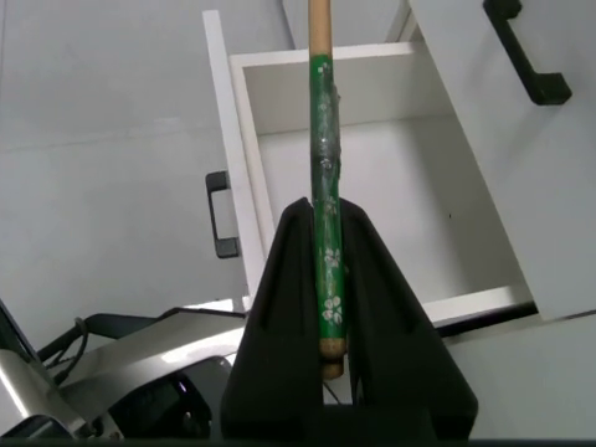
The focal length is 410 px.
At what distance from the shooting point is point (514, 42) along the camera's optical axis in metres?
0.296

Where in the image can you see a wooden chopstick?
(323, 186)

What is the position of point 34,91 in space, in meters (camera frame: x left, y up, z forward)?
(0.659, 0.330, 0.988)

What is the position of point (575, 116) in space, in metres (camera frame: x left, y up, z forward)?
(-0.197, 0.076, 0.283)

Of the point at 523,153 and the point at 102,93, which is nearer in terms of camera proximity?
the point at 523,153

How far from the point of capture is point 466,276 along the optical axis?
0.497 meters

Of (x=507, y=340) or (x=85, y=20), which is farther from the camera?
(x=85, y=20)

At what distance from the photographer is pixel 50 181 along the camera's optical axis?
3.001 ft

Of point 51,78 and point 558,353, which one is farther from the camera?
point 51,78

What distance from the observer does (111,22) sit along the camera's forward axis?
103.7 centimetres

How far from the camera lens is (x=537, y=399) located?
36.3 centimetres

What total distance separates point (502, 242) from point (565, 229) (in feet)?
0.699

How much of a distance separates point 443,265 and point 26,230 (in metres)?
0.874

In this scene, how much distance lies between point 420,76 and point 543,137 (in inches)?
9.82

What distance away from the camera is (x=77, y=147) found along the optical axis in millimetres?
939

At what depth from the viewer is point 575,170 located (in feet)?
0.955

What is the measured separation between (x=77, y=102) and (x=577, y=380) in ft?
3.583

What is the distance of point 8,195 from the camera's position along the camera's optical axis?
35.74 inches
